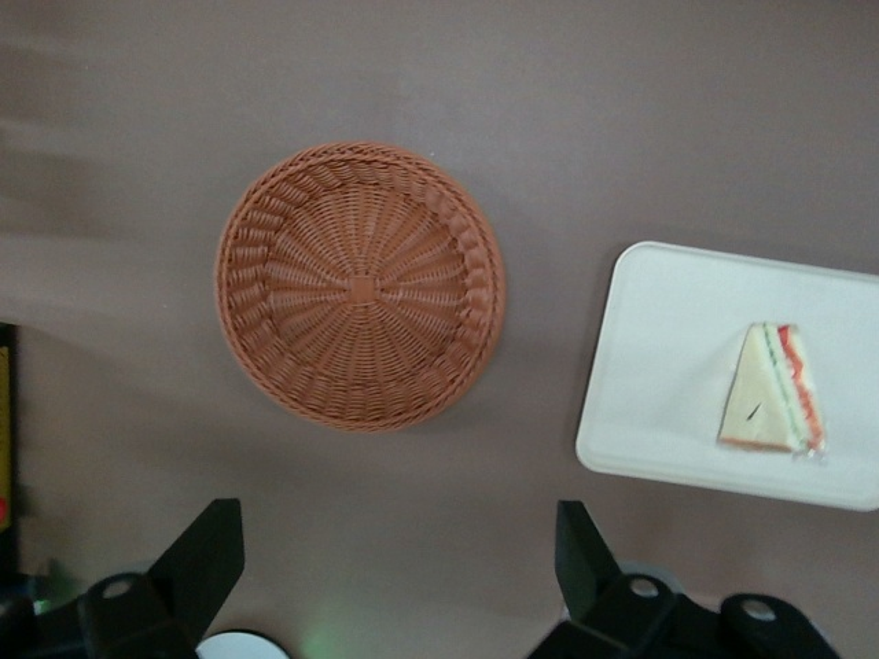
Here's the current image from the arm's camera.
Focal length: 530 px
Is the basket at x=361, y=286 left or right of the gripper, and by how much, in inches? No need to be exact. Use signs: + is right.
-3
Robot, how far forward along the tool axis is the basket at x=361, y=286 from your fingertips, in inches? No need to be exact.
17
